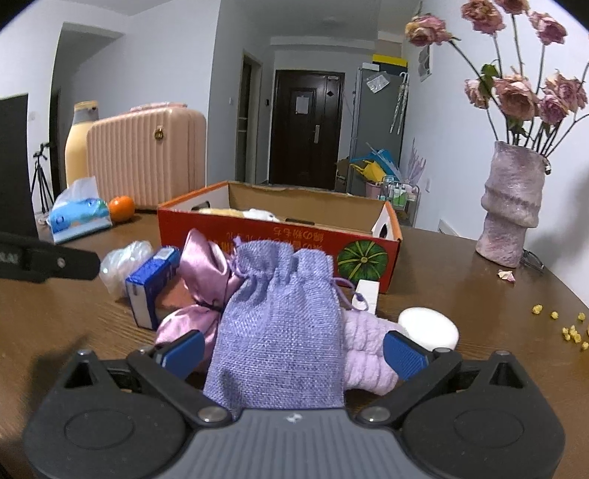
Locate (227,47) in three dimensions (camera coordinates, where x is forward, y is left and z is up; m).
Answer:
(2.487, 0.735, 2.156)

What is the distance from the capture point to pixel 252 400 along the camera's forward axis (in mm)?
133

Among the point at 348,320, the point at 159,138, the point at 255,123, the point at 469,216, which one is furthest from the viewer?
the point at 255,123

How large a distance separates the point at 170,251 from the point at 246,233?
3.82 inches

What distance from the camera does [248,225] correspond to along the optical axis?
0.32 m

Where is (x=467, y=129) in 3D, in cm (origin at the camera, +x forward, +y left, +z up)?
(107.1, -82.4, 55.0)

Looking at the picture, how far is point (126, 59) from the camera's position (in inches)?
92.42

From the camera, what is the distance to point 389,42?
9.101ft

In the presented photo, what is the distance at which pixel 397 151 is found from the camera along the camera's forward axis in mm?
2717

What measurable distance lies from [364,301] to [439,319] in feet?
0.25

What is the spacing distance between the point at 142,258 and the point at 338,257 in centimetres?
21.1

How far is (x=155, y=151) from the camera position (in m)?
0.50

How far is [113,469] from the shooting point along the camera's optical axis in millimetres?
28

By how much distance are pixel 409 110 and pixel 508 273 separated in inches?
99.19

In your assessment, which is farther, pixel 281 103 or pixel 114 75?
pixel 281 103

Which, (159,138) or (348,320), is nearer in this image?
(348,320)

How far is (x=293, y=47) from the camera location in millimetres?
3877

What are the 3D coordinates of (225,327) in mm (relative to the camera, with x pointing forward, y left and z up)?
(162, 43, -54)

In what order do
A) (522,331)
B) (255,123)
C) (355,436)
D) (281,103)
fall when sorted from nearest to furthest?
1. (355,436)
2. (522,331)
3. (255,123)
4. (281,103)

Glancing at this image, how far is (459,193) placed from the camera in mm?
1166

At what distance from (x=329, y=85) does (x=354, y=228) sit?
14.483ft

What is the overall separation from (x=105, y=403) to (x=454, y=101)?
171.5 cm

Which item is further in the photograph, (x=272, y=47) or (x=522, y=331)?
(x=272, y=47)
